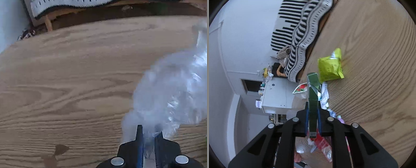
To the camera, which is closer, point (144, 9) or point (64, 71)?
point (64, 71)

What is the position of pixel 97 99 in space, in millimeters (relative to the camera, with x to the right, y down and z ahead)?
(-8, 20, 217)

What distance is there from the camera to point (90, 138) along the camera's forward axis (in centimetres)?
18.3

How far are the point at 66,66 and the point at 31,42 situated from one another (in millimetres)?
171

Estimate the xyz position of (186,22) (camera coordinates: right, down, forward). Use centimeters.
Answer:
(17.2, -13.8, 30.2)

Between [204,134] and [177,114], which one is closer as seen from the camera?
[177,114]

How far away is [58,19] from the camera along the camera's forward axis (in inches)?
52.67

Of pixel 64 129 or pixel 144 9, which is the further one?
pixel 144 9

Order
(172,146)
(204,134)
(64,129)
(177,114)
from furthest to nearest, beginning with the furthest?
(64,129) → (204,134) → (177,114) → (172,146)

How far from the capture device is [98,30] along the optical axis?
13.07 inches

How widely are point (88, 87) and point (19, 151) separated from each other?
0.450 ft

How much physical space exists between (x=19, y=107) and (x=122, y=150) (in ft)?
0.708

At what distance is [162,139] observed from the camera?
0.305 ft

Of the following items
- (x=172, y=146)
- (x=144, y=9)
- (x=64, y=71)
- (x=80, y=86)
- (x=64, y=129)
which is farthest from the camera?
(x=144, y=9)

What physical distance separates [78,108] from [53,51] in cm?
15.7

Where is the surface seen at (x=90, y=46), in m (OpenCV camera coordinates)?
(-0.026, -0.068, 0.299)

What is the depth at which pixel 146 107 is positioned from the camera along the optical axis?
110mm

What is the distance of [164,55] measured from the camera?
0.246 m

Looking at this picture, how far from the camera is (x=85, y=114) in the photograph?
206 mm

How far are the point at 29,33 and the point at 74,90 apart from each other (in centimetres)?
143.3

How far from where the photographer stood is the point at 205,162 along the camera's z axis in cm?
13.0

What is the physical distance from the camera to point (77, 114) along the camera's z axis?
208 millimetres
